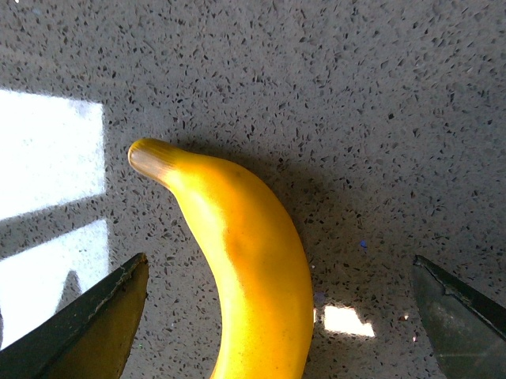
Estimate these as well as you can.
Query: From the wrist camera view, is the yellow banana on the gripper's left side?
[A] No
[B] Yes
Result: B
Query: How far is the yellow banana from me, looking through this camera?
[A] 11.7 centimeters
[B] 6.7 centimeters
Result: A
